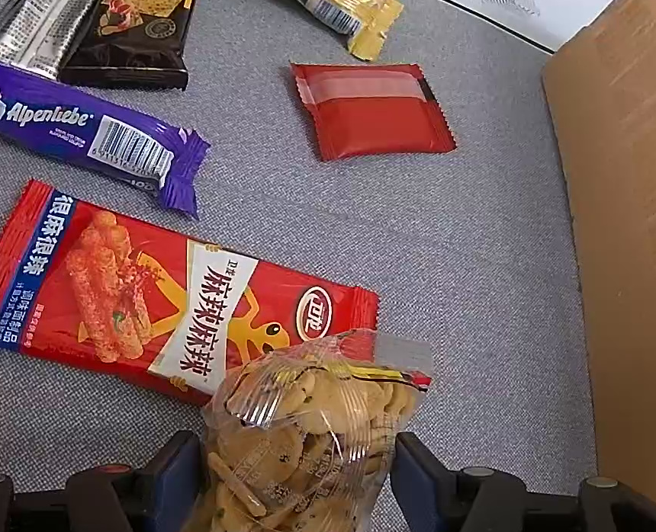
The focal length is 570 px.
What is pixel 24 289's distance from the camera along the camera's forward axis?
0.560 ft

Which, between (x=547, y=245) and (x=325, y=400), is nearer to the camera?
(x=325, y=400)

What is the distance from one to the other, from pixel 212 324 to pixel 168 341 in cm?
1.7

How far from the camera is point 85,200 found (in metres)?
0.200

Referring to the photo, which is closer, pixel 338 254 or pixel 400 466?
pixel 400 466

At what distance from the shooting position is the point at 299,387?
138 mm

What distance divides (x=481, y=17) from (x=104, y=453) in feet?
1.212

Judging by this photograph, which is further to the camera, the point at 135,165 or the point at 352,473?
the point at 135,165

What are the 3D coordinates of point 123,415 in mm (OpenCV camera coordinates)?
(-67, 48, 173)

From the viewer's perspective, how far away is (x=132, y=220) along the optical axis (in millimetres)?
196

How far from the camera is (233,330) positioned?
0.194 metres

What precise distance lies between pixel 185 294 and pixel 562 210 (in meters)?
0.226

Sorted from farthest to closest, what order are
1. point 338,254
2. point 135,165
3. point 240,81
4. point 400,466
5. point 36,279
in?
1. point 240,81
2. point 338,254
3. point 135,165
4. point 36,279
5. point 400,466

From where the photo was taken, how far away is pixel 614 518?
0.257ft

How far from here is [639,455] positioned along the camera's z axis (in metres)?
0.223

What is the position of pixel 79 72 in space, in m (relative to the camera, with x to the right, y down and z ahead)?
(-0.107, -0.087, 0.221)

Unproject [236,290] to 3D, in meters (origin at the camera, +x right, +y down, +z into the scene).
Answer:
(-0.033, 0.008, 0.201)

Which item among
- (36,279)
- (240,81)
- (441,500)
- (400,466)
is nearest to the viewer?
(441,500)

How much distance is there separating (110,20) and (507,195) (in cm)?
22.0

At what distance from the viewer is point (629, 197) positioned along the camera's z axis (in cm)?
26.8

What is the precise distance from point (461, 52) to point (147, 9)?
202mm

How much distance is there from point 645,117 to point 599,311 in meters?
0.108

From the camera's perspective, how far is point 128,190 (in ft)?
0.686
